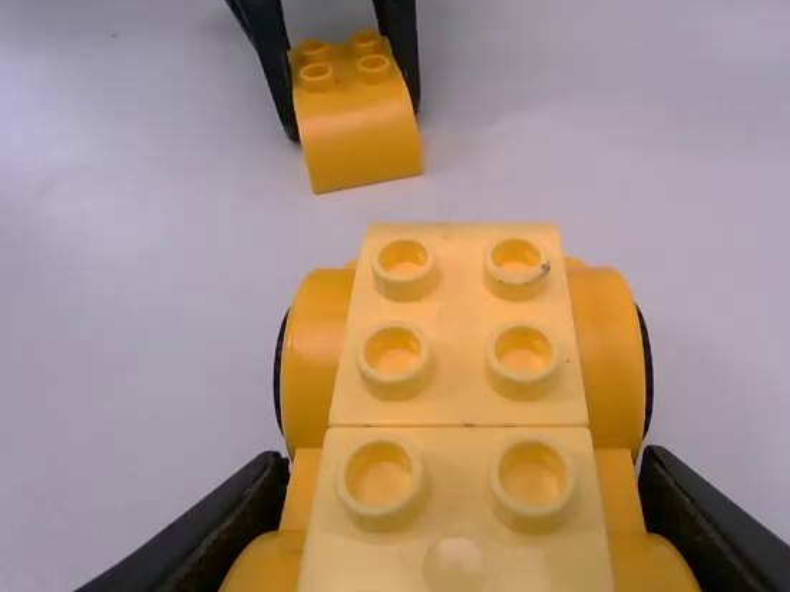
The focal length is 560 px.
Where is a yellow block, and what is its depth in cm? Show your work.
Location: (351, 102)
Edges: (296, 120), (409, 99)
Apparent size = √((409 − 296)² + (120 − 99)²) = 115 px
True size ≈ 3.1 cm
Distance from the camera = focal length × true size ÷ apparent size = 560 × 3.1 ÷ 115 = 15.1 cm
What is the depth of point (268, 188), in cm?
16.3
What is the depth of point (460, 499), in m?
0.065
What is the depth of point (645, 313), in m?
0.129
